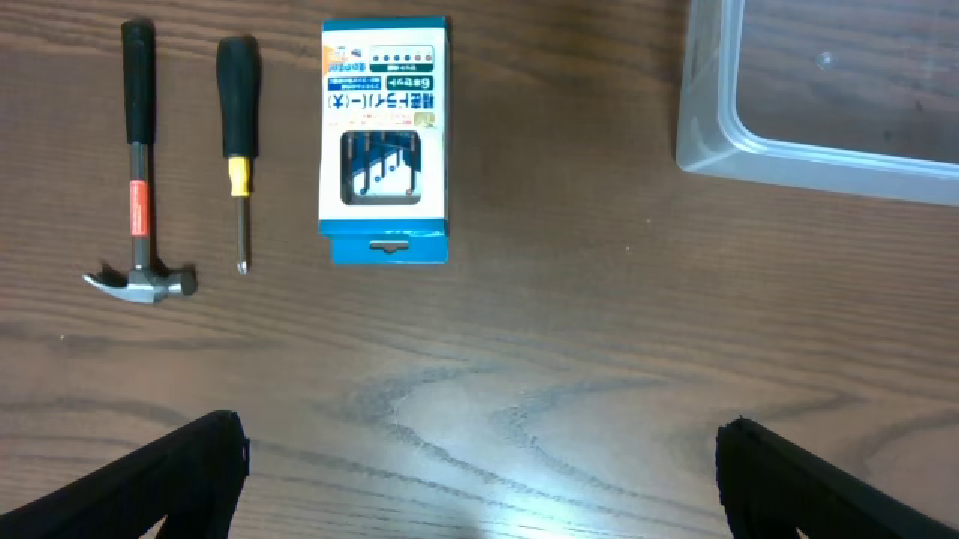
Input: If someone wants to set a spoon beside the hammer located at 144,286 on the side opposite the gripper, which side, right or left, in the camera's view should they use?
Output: left
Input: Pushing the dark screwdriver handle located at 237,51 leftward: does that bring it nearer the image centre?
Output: no
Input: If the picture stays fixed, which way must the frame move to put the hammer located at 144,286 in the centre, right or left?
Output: left
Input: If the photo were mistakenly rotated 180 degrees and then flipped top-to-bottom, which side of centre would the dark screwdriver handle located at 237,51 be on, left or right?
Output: right
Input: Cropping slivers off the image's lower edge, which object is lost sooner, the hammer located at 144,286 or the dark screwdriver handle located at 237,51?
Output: the hammer
